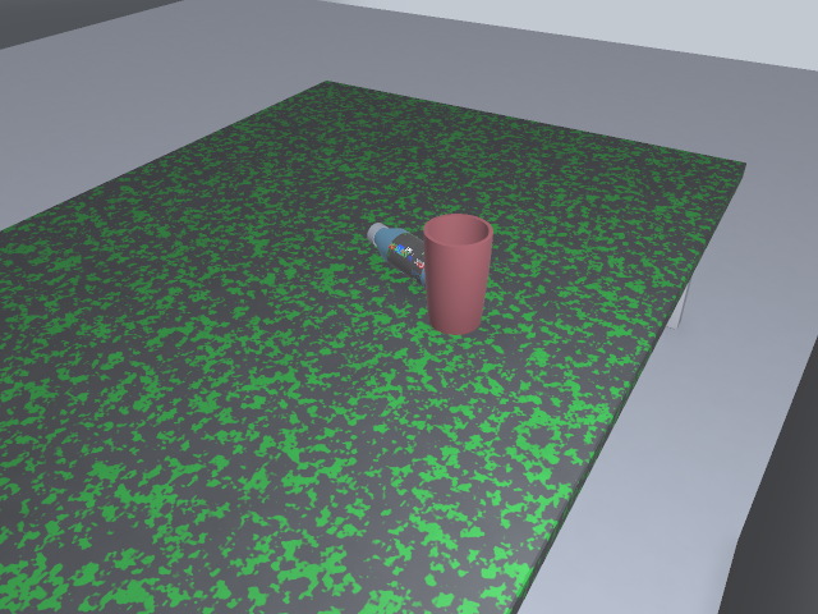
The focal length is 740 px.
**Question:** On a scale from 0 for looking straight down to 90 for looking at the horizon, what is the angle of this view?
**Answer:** 55°.

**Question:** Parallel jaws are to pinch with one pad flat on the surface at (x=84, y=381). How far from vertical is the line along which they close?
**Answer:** 0°.

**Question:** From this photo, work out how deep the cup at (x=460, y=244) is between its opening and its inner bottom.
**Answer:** 11cm.

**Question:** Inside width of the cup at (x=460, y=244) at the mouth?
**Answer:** 7cm.

